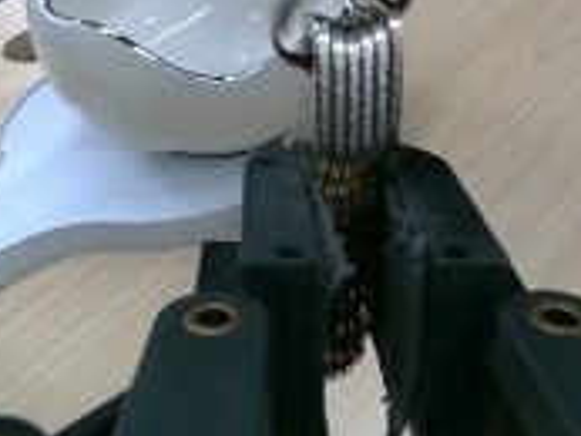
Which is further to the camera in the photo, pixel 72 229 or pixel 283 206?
pixel 72 229

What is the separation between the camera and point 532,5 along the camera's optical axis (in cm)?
40.5

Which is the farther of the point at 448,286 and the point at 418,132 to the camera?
the point at 418,132

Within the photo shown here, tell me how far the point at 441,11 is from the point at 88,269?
247 mm

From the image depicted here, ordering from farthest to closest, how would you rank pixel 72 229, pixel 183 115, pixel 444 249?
pixel 72 229, pixel 183 115, pixel 444 249

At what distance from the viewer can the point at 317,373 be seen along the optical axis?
0.275 ft

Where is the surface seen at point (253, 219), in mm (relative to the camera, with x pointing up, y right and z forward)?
(0, -5, 89)

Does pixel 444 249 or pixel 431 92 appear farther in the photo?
pixel 431 92

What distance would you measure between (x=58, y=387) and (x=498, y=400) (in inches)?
7.96

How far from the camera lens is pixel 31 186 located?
30.7cm

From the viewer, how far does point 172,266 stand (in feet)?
0.929

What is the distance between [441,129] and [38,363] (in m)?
0.194

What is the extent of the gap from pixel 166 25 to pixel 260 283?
27.4 cm

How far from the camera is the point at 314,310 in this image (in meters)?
0.082

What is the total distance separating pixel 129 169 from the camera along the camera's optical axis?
12.10 inches

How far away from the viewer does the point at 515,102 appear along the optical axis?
339mm

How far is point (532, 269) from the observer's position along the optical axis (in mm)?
264

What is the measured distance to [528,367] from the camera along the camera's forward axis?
0.218 feet

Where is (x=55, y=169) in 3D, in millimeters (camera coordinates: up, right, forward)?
(21, -102, 313)

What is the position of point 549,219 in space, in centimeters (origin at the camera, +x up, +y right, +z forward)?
(0.0, 9.9, 28.2)

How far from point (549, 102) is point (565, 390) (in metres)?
0.298

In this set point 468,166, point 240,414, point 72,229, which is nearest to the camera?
point 240,414

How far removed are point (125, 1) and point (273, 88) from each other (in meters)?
0.102
